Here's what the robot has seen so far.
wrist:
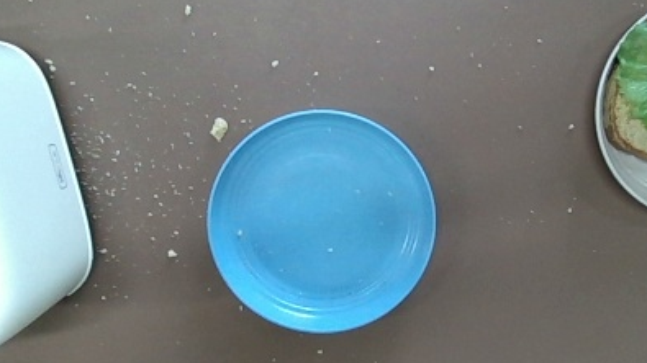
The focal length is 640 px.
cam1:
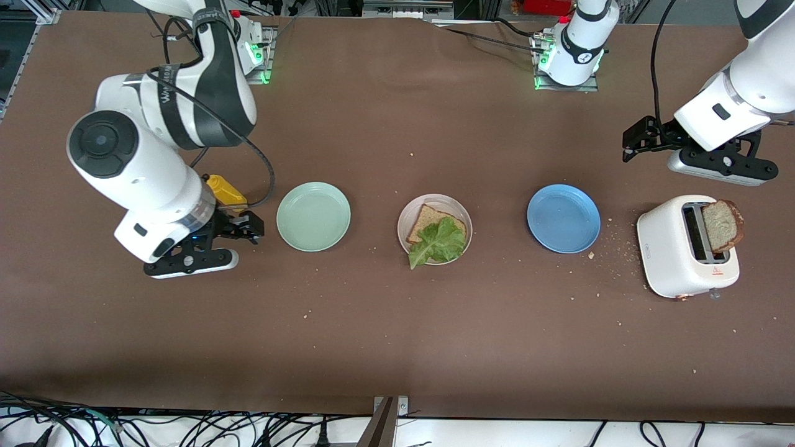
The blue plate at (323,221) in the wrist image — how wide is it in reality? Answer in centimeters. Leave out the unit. 19.9
